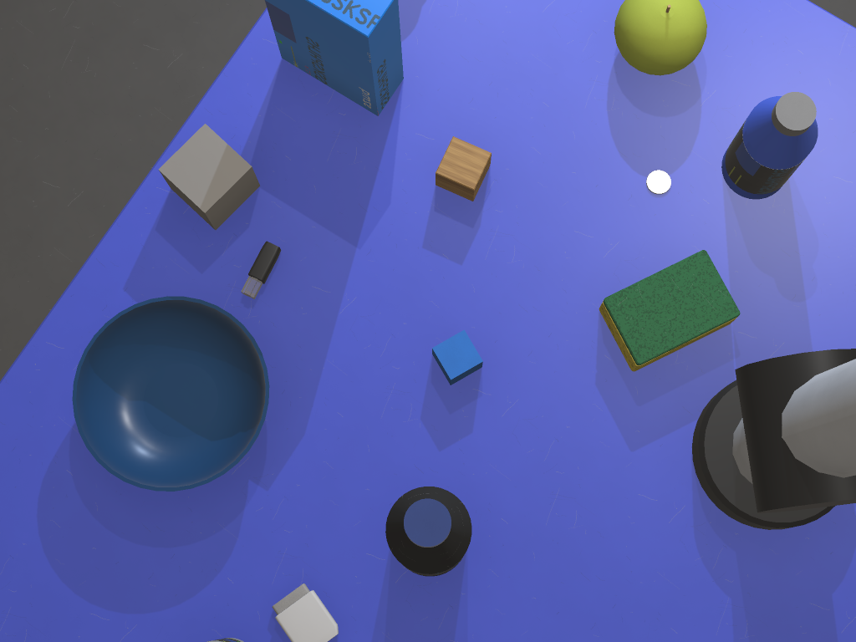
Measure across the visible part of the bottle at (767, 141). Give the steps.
Physical span ≈ 5.3 cm
Edge pixels: (742, 124), (800, 163)
Span in the image = √((800 - 742)² + (163 - 124)²) = 70 px
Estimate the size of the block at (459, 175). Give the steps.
Physical span ≈ 4.1 cm
Edge pixels: (452, 191), (473, 146)
Span in the image = √((473 - 452)² + (191 - 146)²) = 50 px
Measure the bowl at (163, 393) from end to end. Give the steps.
Physical span ≈ 15.1 cm
Edge pixels: (73, 393), (268, 393)
Span in the image = 268 - 73 = 195 px
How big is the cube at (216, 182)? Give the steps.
Physical span ≈ 6.8 cm
Edge pixels: (181, 147), (239, 205)
Span in the image = √((239 - 181)² + (205 - 147)²) = 82 px
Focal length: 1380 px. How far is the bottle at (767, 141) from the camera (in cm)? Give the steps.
Distance = focal length · physical span / span in the image = 1380 · 5.3 / 70 = 104.5 cm
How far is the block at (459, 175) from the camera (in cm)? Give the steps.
Distance = focal length · physical span / span in the image = 1380 · 4.1 / 50 = 113.2 cm
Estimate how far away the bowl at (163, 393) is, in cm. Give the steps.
Distance = focal length · physical span / span in the image = 1380 · 15.1 / 195 = 106.9 cm
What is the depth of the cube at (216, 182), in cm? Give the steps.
Distance = focal length · physical span / span in the image = 1380 · 6.8 / 82 = 114.4 cm
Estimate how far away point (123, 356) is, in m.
1.110
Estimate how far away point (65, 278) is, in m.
2.088
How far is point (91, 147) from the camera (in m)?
2.128
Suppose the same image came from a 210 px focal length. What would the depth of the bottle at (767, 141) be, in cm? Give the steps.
Distance = focal length · physical span / span in the image = 210 · 5.3 / 70 = 15.9 cm
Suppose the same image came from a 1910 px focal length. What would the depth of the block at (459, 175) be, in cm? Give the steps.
Distance = focal length · physical span / span in the image = 1910 · 4.1 / 50 = 156.6 cm
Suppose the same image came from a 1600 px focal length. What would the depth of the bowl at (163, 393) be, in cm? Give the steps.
Distance = focal length · physical span / span in the image = 1600 · 15.1 / 195 = 123.9 cm
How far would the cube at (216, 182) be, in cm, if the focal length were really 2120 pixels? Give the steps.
Distance = focal length · physical span / span in the image = 2120 · 6.8 / 82 = 175.8 cm
